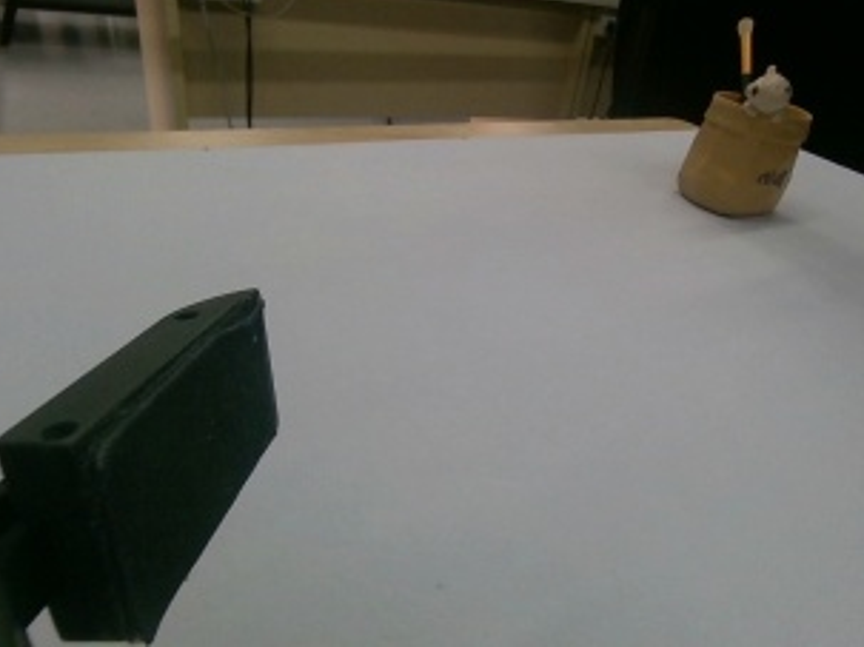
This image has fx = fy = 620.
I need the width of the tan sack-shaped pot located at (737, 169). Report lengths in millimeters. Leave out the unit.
76

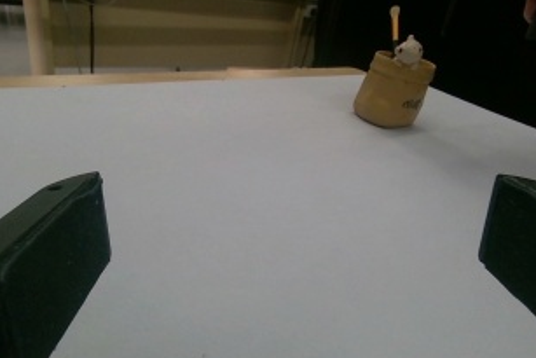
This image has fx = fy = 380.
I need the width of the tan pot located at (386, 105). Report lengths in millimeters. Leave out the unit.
73

